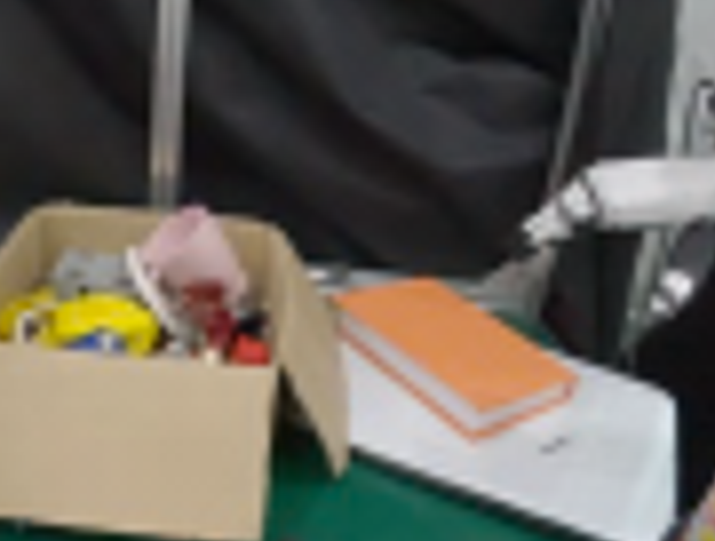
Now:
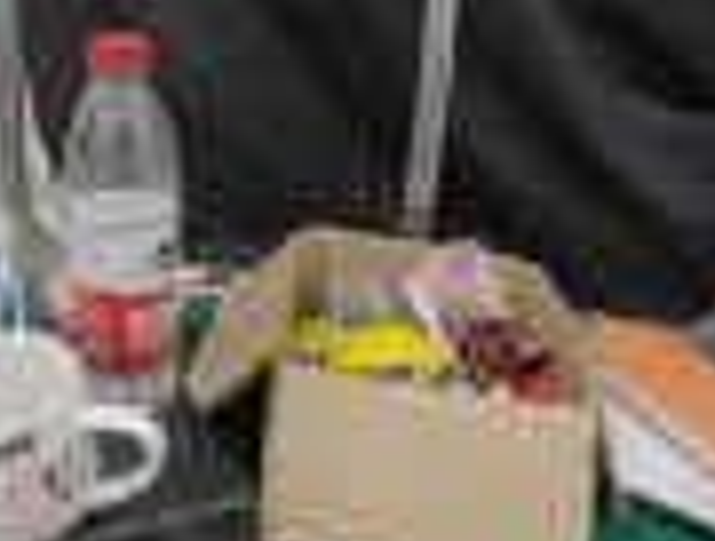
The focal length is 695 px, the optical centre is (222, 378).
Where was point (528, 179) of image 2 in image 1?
[281, 140]
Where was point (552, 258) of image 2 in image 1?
[305, 218]
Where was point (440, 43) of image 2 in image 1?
[175, 14]
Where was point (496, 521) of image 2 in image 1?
[162, 480]
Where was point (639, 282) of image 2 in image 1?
[415, 238]
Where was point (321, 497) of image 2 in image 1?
out of view
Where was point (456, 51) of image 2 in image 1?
[198, 20]
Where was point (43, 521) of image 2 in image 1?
out of view
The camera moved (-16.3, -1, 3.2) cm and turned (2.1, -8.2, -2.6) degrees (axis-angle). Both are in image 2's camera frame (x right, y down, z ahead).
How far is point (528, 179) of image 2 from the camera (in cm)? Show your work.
In image 1: (281, 140)
Lens distortion: too large to triangulate
Depth ~ 72.0 cm
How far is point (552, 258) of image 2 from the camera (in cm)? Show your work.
In image 1: (305, 218)
Lens distortion: too large to triangulate
Depth ~ 77.0 cm
